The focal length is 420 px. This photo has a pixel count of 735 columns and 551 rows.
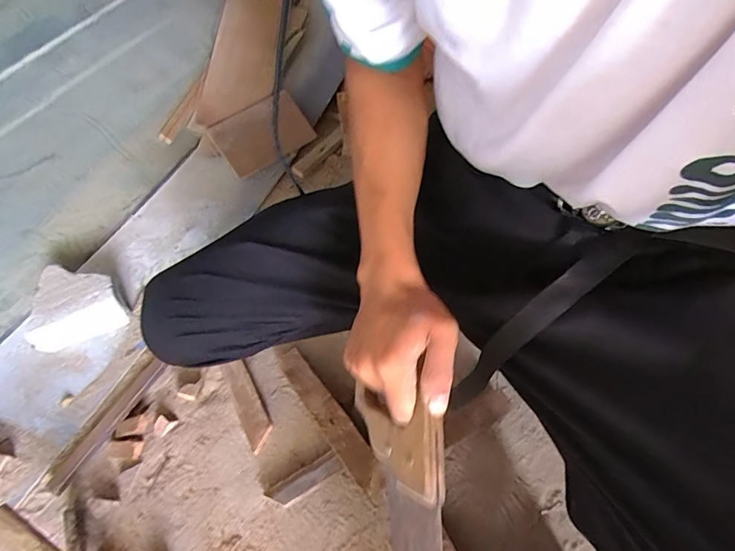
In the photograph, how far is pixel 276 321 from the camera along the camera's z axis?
45.2 cm

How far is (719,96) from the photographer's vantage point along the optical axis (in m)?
0.18

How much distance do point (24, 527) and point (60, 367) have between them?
272 millimetres

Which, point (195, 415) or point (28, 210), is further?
point (28, 210)

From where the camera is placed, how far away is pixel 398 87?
410 mm

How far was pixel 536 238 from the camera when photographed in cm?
41.9

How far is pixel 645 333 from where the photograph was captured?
1.086ft

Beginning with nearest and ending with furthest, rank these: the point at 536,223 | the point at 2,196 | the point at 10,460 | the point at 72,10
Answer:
the point at 536,223
the point at 10,460
the point at 2,196
the point at 72,10

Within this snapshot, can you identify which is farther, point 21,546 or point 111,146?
point 111,146

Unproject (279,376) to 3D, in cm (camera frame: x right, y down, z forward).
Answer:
(-13.9, 15.8, 66.4)

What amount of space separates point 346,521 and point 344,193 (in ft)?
1.38

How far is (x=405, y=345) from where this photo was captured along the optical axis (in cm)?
30.9

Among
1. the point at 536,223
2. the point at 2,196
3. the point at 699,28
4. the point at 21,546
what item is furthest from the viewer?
the point at 2,196

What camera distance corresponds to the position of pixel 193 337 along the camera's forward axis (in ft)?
1.41

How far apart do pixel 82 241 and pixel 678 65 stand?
916mm

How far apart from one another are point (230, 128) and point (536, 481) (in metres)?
0.88

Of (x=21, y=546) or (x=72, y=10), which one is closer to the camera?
(x=21, y=546)

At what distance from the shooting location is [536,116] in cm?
27.6

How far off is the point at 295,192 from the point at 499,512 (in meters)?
0.70

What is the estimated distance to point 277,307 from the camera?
443 millimetres

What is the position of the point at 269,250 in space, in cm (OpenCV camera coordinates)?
(-10.3, -2.6, 44.7)

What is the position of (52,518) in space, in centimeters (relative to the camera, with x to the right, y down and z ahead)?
(-41.8, 32.3, 56.2)

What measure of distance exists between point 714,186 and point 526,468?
0.49m
